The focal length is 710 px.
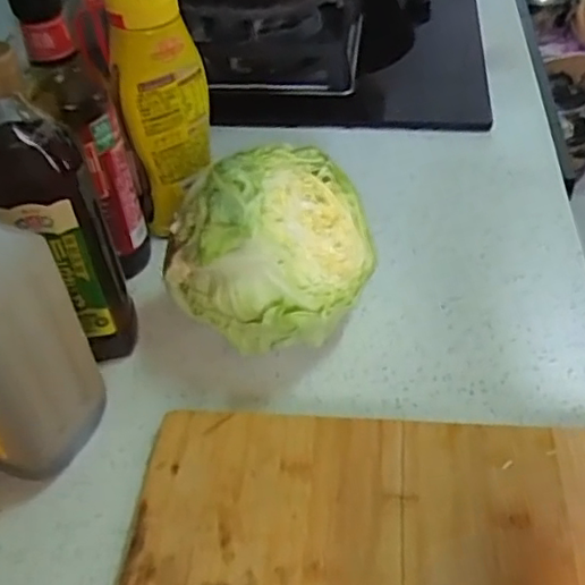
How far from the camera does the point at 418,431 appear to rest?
18.56 inches

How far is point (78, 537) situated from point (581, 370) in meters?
0.366

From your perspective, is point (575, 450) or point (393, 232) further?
point (393, 232)

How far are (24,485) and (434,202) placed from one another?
43.1 centimetres

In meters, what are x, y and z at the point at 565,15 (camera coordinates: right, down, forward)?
(0.767, -0.779, 1.954)

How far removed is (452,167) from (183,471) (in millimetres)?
431

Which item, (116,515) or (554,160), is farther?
(554,160)

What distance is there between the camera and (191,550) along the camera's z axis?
42.3 cm

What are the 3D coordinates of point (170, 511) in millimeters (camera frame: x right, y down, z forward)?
(-75, 135, 440)

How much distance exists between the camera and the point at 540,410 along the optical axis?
496mm

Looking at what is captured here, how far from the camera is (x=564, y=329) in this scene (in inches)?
21.43

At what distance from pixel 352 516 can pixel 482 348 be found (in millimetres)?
178

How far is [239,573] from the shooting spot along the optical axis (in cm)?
41.3

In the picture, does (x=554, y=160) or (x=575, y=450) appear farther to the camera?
(x=554, y=160)

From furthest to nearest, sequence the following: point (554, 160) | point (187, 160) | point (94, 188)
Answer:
1. point (554, 160)
2. point (187, 160)
3. point (94, 188)

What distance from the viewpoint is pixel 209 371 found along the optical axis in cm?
54.1

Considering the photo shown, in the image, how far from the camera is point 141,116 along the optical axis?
0.563 m

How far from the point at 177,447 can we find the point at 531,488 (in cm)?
22.8

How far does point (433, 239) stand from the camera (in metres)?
0.630

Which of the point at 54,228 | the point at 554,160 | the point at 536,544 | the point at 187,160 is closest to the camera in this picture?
the point at 536,544

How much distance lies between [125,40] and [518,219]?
0.372 meters

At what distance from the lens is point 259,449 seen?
18.31 inches

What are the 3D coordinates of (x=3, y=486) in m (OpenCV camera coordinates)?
(-0.195, 0.131, 0.485)
